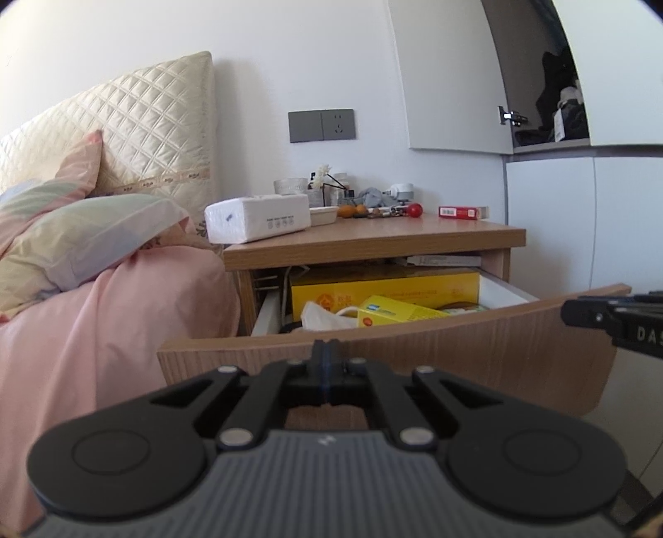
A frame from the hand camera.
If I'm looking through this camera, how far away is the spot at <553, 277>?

64.6 centimeters

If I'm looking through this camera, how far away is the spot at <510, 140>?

74.6 centimeters

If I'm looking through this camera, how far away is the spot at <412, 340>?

16.4 centimeters

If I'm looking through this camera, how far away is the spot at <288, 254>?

34.4 centimeters

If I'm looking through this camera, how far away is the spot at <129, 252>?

36.9 centimeters

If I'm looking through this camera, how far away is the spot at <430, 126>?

73.0 centimeters

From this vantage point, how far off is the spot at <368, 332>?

16.6 centimeters

